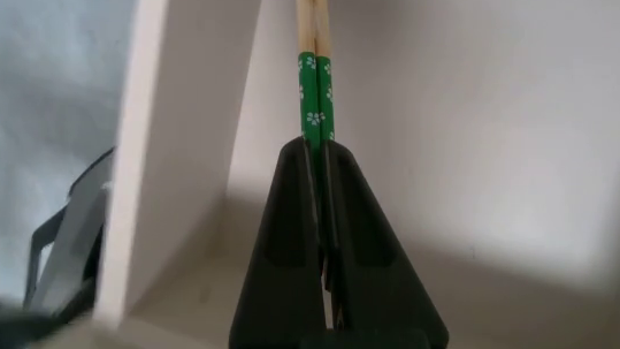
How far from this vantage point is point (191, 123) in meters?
0.250

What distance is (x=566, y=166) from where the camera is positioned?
0.298 meters

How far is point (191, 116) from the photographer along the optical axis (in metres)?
0.247

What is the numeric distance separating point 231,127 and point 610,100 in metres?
0.291

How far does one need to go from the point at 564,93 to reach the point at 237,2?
254 millimetres

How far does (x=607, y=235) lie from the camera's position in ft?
0.976

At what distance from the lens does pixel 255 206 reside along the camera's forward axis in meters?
0.348

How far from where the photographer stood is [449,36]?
0.972 ft

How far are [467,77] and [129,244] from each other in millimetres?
271

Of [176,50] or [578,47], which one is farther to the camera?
[578,47]

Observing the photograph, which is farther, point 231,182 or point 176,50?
point 231,182

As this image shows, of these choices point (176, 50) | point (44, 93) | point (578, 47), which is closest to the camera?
point (176, 50)

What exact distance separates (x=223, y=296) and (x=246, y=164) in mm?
118

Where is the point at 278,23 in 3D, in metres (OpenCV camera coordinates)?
(-0.027, -0.128, 0.313)

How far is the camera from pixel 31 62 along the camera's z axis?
2.579ft

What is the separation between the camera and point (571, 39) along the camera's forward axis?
282 millimetres

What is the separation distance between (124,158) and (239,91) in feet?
0.451

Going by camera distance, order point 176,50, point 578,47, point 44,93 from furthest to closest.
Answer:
point 44,93 > point 578,47 > point 176,50

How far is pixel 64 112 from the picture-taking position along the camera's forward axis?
2.608ft

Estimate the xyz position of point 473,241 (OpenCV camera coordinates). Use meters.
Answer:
(0.135, 0.055, 0.321)

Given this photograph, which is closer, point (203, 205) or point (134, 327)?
point (134, 327)

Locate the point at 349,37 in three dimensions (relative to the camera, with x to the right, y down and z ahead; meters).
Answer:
(0.032, -0.113, 0.308)

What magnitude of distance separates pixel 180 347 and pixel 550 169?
29.5cm
